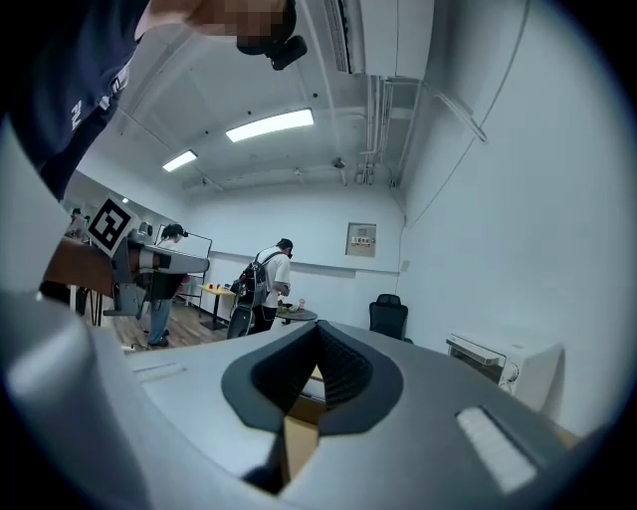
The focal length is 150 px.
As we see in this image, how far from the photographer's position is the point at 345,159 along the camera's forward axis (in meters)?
2.218

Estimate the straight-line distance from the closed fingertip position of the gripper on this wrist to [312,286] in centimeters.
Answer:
236.5

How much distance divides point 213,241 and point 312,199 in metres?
2.475

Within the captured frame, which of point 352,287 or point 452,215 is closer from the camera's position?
point 452,215

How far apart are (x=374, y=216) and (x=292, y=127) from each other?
176.6 cm

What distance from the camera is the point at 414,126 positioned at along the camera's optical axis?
51.70 inches

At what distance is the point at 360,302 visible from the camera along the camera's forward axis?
2170 mm

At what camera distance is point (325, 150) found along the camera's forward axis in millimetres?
2254

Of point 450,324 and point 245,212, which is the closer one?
point 450,324

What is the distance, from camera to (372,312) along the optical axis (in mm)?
1916

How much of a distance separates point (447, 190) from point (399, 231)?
122.9 cm

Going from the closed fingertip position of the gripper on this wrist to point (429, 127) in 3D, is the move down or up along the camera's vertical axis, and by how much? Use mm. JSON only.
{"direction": "up", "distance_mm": 1380}

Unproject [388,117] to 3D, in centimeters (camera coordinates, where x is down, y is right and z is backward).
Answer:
(-160.7, 83.5, -135.8)

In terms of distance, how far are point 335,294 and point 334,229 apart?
3.449ft

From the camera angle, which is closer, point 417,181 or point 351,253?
point 417,181

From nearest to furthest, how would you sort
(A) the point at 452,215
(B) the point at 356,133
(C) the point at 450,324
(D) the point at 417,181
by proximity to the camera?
(C) the point at 450,324
(A) the point at 452,215
(D) the point at 417,181
(B) the point at 356,133

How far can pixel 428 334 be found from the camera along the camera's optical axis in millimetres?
1143

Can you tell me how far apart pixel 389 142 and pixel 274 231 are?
7.899 feet

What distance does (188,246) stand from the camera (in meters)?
2.687

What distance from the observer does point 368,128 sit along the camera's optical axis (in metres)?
1.574

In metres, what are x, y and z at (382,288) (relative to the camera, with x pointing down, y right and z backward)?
(0.556, 0.956, -2.132)

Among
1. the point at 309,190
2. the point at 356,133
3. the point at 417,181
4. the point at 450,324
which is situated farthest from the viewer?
the point at 309,190

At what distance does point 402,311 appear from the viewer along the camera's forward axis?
1.773m

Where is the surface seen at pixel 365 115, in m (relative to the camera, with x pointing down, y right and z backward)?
(-1.669, 0.575, -1.436)

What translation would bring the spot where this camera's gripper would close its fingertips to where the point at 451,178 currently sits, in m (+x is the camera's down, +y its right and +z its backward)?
(-0.651, 1.101, -0.832)

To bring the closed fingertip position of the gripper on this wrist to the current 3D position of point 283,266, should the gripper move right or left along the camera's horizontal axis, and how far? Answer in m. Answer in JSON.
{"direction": "left", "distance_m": 0.352}

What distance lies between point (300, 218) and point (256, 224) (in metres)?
0.940
